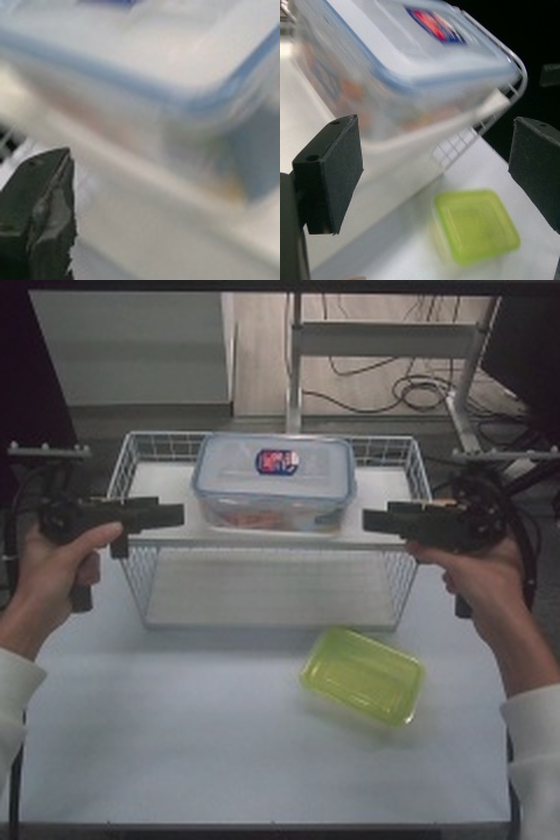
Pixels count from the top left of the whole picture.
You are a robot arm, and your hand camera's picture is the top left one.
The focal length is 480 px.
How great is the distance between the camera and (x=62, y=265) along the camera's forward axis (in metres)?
0.085

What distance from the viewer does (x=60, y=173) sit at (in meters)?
0.092

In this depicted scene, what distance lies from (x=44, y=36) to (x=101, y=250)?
293 mm

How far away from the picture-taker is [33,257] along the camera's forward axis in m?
0.072

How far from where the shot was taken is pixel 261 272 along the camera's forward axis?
0.371 metres

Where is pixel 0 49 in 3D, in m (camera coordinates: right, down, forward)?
(-0.071, -0.046, 0.245)

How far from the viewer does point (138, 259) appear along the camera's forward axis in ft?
1.408

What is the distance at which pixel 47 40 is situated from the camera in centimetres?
21.7

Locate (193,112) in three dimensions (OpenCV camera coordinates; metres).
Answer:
(0.017, -0.009, 0.151)

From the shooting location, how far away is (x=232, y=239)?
0.403 m

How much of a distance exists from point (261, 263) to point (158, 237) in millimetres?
100

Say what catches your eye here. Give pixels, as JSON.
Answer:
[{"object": "container", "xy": [200, 27]}]

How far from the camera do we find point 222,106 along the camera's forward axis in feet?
0.484
